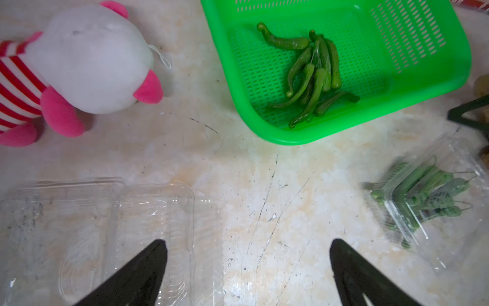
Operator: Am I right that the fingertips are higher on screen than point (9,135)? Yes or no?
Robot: no
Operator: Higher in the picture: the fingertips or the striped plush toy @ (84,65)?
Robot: the striped plush toy @ (84,65)
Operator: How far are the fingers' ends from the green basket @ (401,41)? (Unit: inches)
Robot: 17.3
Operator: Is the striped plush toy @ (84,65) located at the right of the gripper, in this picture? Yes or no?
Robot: no
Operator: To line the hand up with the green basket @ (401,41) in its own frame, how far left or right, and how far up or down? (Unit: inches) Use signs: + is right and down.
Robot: 11.4, -4.5
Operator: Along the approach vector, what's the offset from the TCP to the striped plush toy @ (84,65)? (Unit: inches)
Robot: 5.2
